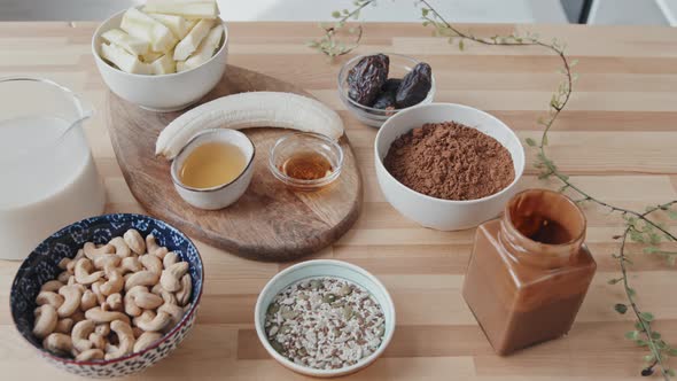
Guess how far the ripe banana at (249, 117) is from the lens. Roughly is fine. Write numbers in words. Nine hundred fifty-four millimetres
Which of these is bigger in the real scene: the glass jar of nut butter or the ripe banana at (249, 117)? The ripe banana
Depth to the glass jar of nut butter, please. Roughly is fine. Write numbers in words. Seven hundred forty-six millimetres
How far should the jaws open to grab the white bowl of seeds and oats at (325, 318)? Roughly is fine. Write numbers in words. One hundred five millimetres
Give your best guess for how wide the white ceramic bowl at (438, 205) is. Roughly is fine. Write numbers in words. One hundred eighteen millimetres
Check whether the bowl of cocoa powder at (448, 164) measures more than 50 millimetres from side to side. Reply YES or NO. YES
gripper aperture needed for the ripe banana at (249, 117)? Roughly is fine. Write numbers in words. Twenty-nine millimetres
